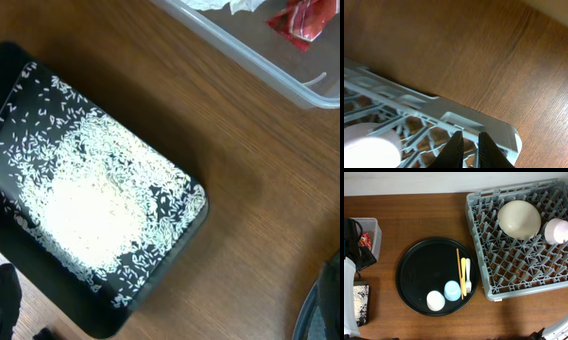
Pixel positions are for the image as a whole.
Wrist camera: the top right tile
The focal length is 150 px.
I need to know whether the pink bowl at x=360, y=147 is less than 3 in from the hand's fingertips.
a: Yes
b: No
b
